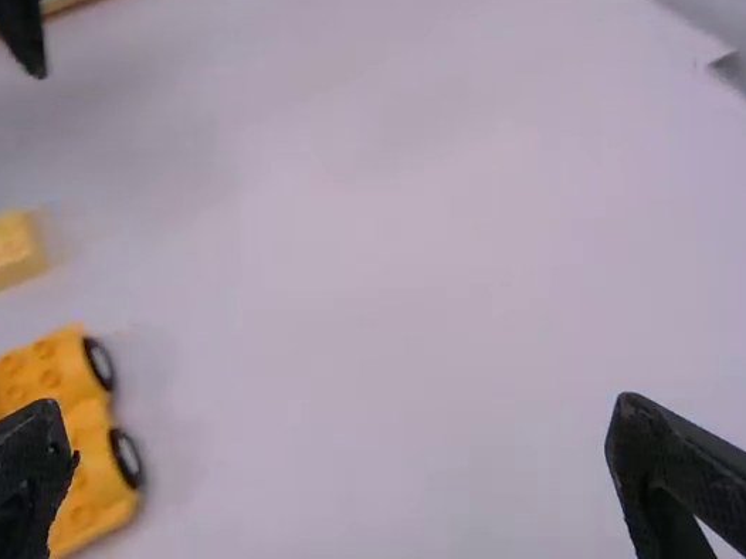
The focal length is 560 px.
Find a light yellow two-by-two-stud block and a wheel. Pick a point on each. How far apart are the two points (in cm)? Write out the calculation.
Light yellow two-by-two-stud block: at (7, 254), depth ≈ 29.5 cm
Wheel: at (126, 456), depth ≈ 24.0 cm
Gap across the image ≈ 12.0 cm
Depth gap = 29.5 - 24.0 = 5.5 cm
Straight-line distance = √(gap across the image² + depth gap²) = √(12.0² + 5.5²) = 13.2 cm
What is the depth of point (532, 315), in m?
0.282
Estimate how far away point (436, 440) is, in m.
0.250
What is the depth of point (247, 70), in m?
0.400
